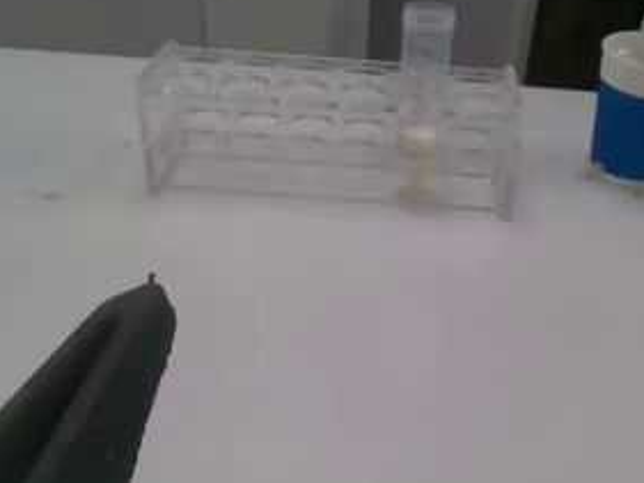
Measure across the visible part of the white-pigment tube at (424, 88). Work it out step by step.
True size ≈ 12.3 cm
Edge pixels: (417, 207), (430, 3)
Apparent size = √((430 - 417)² + (207 - 3)²) = 204 px
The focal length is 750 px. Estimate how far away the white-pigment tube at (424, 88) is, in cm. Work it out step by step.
Distance from the camera = focal length · true size / apparent size = 750 · 12.3 / 204 = 45.2 cm
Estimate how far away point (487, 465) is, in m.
0.326
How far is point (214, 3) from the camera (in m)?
1.319
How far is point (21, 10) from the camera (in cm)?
134.1
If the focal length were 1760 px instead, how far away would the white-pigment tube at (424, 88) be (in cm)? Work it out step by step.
Distance from the camera = focal length · true size / apparent size = 1760 · 12.3 / 204 = 106.1 cm
